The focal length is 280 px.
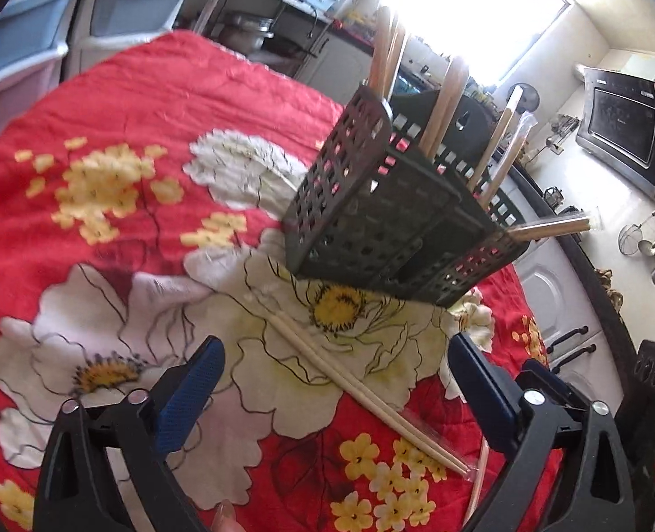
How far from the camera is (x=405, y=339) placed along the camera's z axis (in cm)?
19.8

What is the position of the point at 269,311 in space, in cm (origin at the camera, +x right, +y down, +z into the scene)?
(-3.3, 2.6, 15.7)

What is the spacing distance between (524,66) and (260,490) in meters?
2.859

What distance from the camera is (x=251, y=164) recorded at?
22.0cm

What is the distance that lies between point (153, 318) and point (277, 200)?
0.139 metres

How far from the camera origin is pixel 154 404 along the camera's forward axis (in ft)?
0.207

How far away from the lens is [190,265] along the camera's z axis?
13.4 cm

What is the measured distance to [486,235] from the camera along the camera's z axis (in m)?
0.175

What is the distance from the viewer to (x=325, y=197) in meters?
0.160

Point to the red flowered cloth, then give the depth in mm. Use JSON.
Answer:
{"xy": [161, 95], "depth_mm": 216}

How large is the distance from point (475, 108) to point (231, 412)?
259mm

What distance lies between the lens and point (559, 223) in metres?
0.173

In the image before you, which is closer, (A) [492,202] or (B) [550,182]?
(A) [492,202]

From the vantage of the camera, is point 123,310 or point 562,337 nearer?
point 123,310

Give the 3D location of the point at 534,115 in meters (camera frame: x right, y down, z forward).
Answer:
(1.793, -1.312, 1.646)

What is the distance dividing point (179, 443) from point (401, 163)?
0.148 metres

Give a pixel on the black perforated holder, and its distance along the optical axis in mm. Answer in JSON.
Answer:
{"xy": [377, 221], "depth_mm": 157}

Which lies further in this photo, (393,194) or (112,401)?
(393,194)

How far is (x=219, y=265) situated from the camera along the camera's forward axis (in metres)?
0.146
